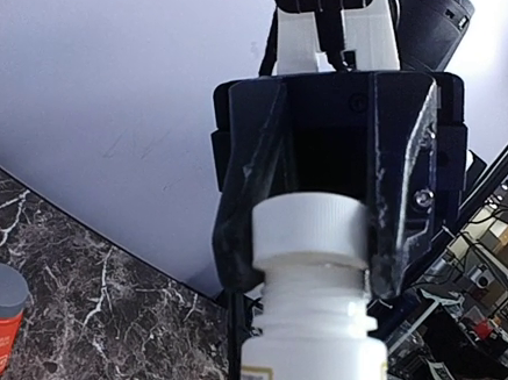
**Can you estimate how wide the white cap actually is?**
1.4 cm.

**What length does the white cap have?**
2.4 cm.

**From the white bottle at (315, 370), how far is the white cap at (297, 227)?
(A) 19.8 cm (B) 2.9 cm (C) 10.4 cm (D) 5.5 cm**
B

